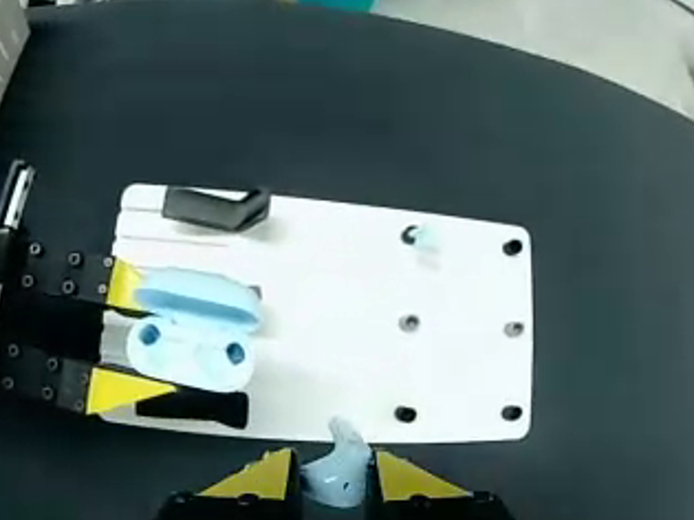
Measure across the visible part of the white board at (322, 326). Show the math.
Actual size ≈ 15.6 cm
Opposite edges: (312, 439), (333, 204)
Apparent size = √((333 − 312)² + (439 − 204)²) = 236 px
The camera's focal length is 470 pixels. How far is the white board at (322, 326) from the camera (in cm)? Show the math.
Depth = focal length × actual size / apparent size = 470 × 15.6 / 236 = 31.1 cm
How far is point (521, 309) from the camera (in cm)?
32.3
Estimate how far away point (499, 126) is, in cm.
36.3
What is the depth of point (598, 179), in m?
0.372
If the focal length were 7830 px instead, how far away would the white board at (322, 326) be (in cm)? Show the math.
Depth = focal length × actual size / apparent size = 7830 × 15.6 / 236 = 517.6 cm
